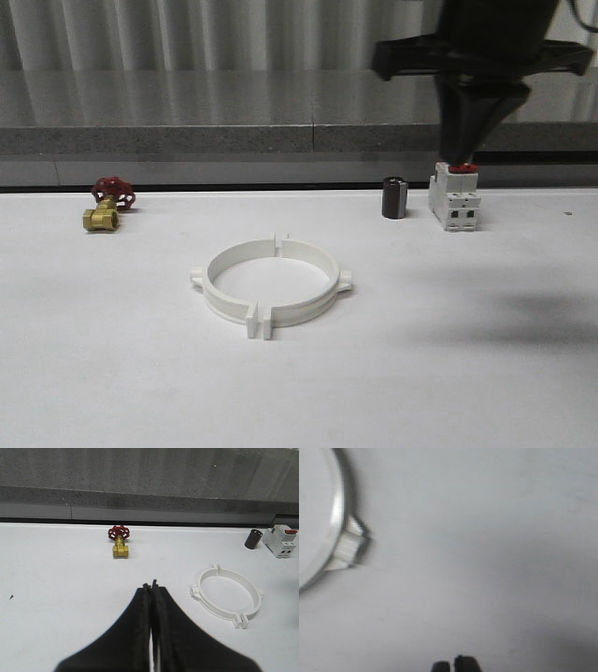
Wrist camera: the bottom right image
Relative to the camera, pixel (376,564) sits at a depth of 0.249 m.
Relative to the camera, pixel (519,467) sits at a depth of 0.243 m.
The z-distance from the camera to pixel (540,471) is 0.243 m.
